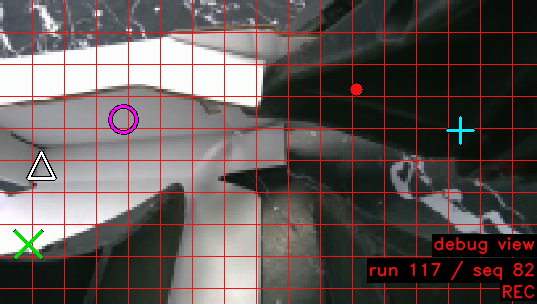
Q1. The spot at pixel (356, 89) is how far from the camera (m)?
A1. The spot at pixel (356, 89) sits about 0.092 m away.

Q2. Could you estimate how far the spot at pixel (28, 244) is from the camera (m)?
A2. 0.159 m, roughly.

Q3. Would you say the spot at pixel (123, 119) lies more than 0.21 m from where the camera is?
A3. No.

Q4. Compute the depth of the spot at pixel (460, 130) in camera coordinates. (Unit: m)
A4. Depth: 0.090 m.

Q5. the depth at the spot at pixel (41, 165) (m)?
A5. Approximately 0.177 m.

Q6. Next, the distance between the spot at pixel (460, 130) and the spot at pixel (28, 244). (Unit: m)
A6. roughly 0.209 m

